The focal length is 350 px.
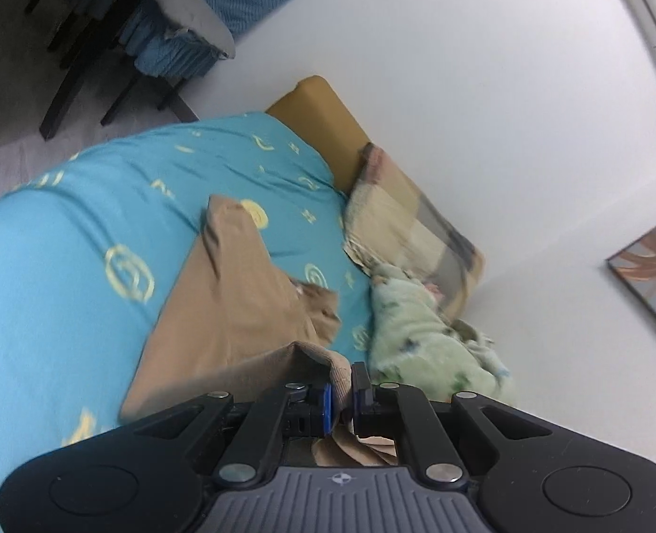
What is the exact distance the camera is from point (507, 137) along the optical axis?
1.179 metres

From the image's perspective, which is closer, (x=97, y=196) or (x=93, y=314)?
(x=93, y=314)

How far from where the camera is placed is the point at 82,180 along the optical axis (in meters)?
0.365

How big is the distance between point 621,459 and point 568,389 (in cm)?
105.6

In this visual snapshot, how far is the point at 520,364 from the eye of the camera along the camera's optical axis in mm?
1020

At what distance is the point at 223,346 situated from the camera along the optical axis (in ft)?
1.411

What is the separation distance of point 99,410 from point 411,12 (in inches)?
55.69

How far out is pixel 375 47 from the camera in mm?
1111

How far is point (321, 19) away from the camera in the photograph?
3.567 ft

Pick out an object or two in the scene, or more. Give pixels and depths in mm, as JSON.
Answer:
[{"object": "bed sheet", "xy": [56, 249], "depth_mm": 294}, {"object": "white wall", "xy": [481, 98], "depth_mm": 1132}]

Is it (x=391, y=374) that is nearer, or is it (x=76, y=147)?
(x=391, y=374)

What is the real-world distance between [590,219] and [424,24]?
107.4 centimetres

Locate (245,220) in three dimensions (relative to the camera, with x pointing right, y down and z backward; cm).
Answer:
(-12.6, -7.0, -52.6)

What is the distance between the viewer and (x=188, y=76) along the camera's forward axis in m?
1.095

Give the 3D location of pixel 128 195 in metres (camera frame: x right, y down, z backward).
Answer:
(-0.271, -0.099, -0.419)

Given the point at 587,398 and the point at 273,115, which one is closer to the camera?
the point at 587,398

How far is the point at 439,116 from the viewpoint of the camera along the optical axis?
1194 millimetres

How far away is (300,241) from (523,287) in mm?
999
